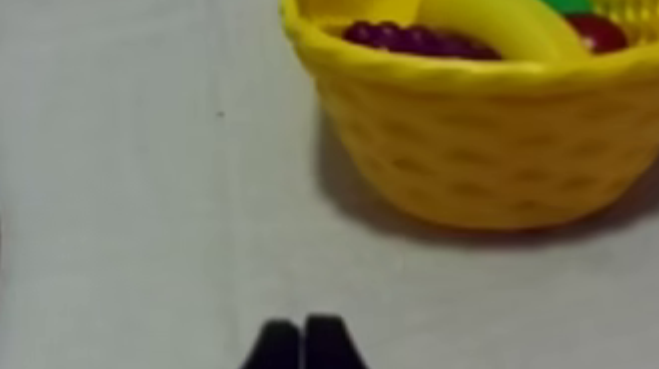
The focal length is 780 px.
**For my depth test, please say which of the spot at pixel (164, 46) and the yellow banana at pixel (502, 16) is the farther object.**
spot at pixel (164, 46)

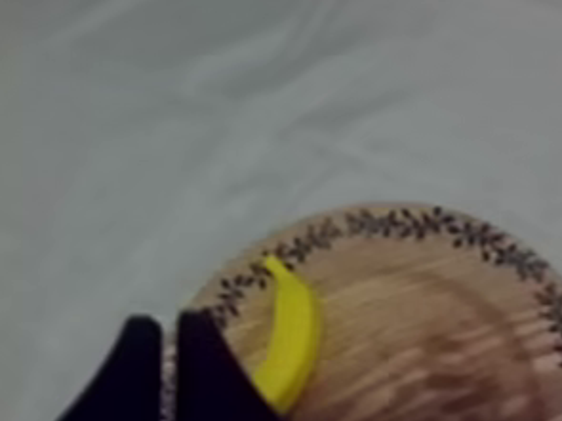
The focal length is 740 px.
**For my depth test, please say which of the spot at pixel (305, 79) and the board at pixel (471, 364) is the farther object.**
spot at pixel (305, 79)

